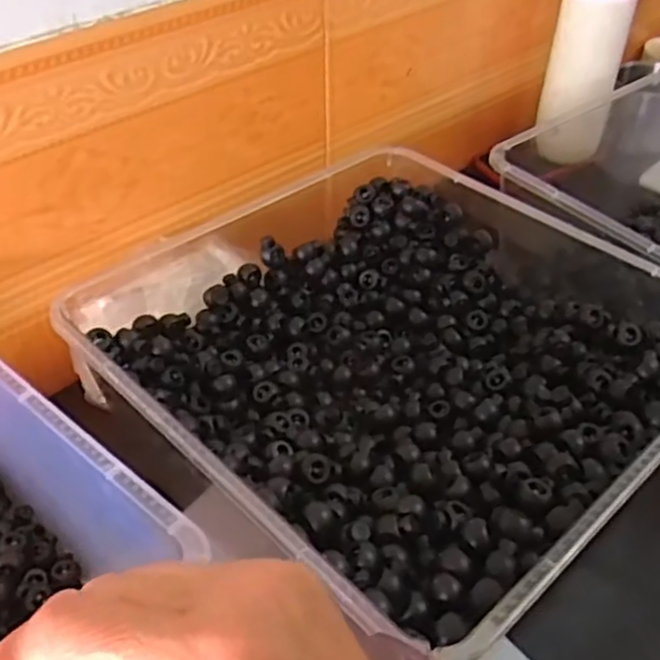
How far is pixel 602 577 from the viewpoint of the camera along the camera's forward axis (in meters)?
0.458

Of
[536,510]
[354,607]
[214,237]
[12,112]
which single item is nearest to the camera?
[354,607]

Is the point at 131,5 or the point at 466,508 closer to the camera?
the point at 466,508

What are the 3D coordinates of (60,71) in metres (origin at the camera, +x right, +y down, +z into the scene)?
(-0.167, -0.161, 0.453)

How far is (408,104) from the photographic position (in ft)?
2.240

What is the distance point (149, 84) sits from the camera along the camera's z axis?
496 millimetres

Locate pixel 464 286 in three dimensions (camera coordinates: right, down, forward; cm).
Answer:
(9.5, -3.1, 51.2)

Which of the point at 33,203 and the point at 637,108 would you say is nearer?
the point at 33,203

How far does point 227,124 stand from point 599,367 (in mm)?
325

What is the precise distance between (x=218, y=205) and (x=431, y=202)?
0.582 ft

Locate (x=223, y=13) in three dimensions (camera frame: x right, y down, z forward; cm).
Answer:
(-7.4, -22.2, 51.1)

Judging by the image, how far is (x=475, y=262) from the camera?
519 mm

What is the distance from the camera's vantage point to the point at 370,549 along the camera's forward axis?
33.1 centimetres

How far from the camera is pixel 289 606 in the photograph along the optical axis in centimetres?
19.6

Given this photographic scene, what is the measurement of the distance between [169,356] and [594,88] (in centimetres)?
50.5

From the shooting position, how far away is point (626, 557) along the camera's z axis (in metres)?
0.458

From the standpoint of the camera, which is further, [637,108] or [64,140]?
[637,108]

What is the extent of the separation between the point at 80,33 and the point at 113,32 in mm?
22

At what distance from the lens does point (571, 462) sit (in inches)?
14.32

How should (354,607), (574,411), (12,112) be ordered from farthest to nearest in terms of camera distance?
(12,112) → (574,411) → (354,607)

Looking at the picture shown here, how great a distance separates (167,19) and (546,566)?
0.406m

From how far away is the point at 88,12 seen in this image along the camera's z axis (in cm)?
44.6

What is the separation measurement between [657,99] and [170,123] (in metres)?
0.525
